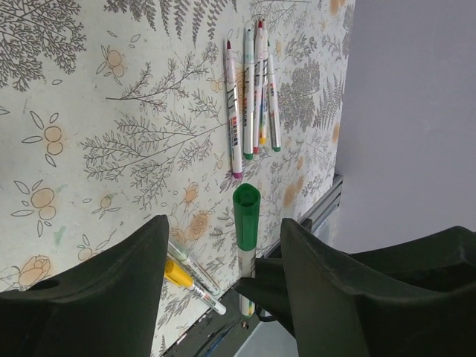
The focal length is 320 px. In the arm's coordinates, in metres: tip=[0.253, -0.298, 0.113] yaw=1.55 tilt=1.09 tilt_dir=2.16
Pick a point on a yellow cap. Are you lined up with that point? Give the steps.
Yellow cap: at (175, 274)
Spot straight below the gripper: (226, 222)
Gap right in the image ≈ 0.062 m (as if seen from straight overhead; perspective puts the point's pixel left of the landing spot)
Gap up in the image ≈ -0.106 m
Image right, in the arm's axes = (cos(yaw), sin(yaw)) = (cos(1.55), sin(1.55)) = (0.021, 1.000)
Image up, in the arm's axes = (-sin(yaw), cos(yaw)) = (-1.000, 0.021)
Move = gap right × image right + gap up × image up = 0.062 × (0.021, 1.000) + (-0.106) × (-1.000, 0.021) = (0.107, 0.060) m
Target = tip + move = (0.253, -0.298) + (0.107, 0.060) = (0.360, -0.238) m
Length of the move = √(0.107² + 0.060²) = 0.123 m
Lined up (within 0.02 m)? 0.123 ≥ 0.02, so no
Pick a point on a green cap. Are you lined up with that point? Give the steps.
Green cap: at (245, 193)
Spot straight below the gripper: (226, 222)
Gap right in the image ≈ 0.003 m
Gap up in the image ≈ 0.015 m
Image right, in the arm's axes = (cos(yaw), sin(yaw)) = (cos(1.55), sin(1.55)) = (0.021, 1.000)
Image up, in the arm's axes = (-sin(yaw), cos(yaw)) = (-1.000, 0.021)
Move = gap right × image right + gap up × image up = 0.003 × (0.021, 1.000) + 0.015 × (-1.000, 0.021) = (-0.015, 0.003) m
Target = tip + move = (0.253, -0.298) + (-0.015, 0.003) = (0.238, -0.295) m
Length of the move = √((-0.015)² + 0.003²) = 0.015 m
Lined up (within 0.02 m)? 0.015 < 0.02, so yes
